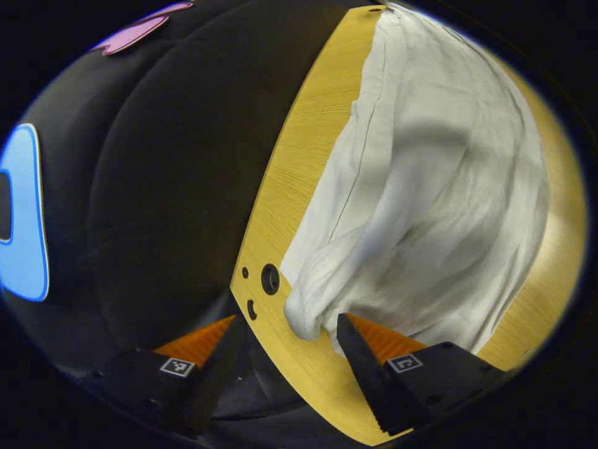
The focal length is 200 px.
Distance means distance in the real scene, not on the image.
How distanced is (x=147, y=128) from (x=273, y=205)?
0.767ft

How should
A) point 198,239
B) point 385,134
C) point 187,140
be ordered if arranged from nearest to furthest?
point 385,134
point 187,140
point 198,239

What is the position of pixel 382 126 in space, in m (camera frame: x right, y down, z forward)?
(0.086, -0.113, 0.167)

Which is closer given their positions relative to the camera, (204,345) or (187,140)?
(204,345)

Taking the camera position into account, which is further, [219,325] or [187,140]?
[187,140]

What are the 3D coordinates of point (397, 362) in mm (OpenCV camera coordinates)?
(46, 70, 61)

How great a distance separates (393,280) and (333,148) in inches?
7.05

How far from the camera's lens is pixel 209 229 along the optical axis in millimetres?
314

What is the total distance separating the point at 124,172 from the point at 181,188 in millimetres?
91

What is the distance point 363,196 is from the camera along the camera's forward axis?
185 millimetres

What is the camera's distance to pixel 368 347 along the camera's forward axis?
0.086 metres

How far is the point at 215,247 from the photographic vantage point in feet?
1.118

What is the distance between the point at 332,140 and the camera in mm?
233

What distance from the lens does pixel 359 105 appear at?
189mm

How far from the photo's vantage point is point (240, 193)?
0.335 m

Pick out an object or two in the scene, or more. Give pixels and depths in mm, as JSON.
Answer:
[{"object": "yellow wooden table", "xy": [288, 187], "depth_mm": 296}]

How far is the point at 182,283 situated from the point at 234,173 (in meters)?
0.241

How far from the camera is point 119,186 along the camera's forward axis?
0.549 feet
